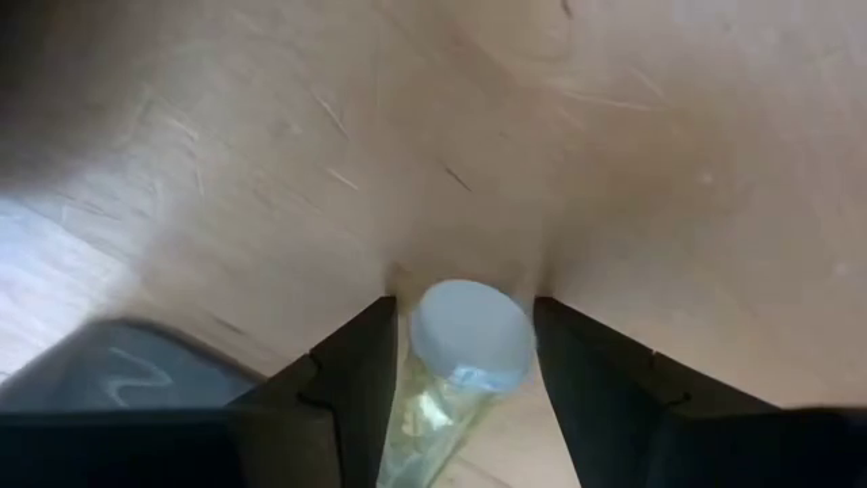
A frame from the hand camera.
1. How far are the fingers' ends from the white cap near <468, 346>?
My estimate: 0.013 m.
